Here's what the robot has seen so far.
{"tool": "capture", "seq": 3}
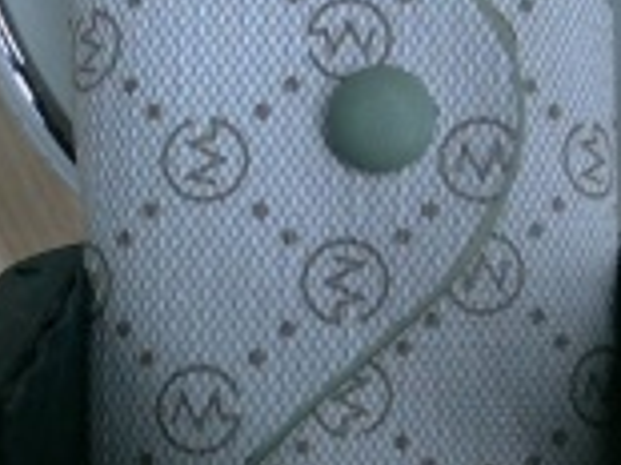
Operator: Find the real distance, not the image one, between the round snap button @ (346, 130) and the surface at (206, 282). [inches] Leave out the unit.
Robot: 0.8
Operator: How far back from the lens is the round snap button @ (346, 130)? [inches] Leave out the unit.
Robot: 3.2
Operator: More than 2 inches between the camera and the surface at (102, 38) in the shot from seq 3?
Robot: Yes.
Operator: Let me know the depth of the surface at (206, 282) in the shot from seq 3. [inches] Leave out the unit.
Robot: 3.2
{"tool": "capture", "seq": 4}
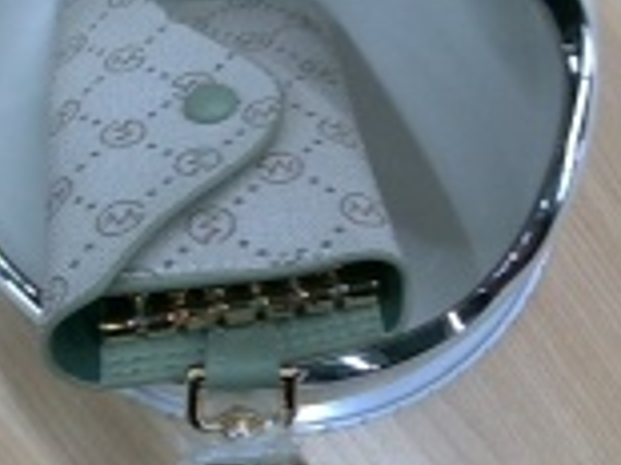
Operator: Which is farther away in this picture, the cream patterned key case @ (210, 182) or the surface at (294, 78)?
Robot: surface at (294, 78)
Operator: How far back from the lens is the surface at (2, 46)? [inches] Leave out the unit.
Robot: 7.4
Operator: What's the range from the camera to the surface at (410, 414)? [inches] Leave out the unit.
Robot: 9.6
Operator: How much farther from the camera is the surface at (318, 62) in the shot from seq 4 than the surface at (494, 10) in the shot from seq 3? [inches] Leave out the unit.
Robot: 4.3
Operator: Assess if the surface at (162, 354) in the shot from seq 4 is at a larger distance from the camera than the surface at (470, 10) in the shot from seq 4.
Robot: No.
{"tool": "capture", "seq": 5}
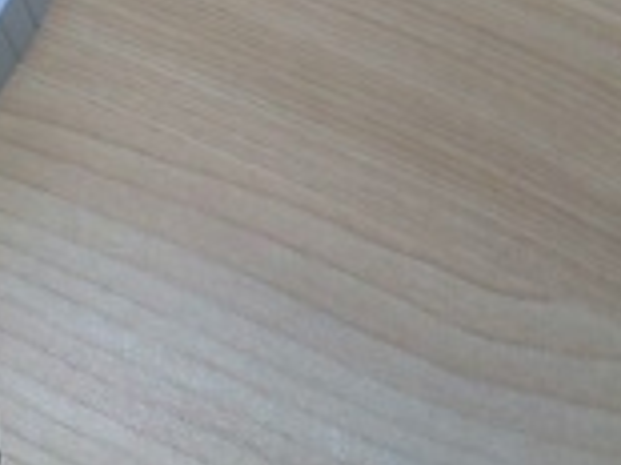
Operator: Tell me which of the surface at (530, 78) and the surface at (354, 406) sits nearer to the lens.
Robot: surface at (354, 406)
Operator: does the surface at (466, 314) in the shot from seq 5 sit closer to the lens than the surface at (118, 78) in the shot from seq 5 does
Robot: Yes.
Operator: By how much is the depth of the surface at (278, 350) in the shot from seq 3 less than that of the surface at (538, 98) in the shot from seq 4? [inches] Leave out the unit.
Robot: 3.2
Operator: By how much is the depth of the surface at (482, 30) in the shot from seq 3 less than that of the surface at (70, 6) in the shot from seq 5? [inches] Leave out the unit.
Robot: 4.8
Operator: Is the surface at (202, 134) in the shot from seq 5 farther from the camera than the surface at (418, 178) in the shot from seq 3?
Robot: Yes.
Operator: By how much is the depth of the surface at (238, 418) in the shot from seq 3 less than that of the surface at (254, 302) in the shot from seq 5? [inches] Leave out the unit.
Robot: 3.5
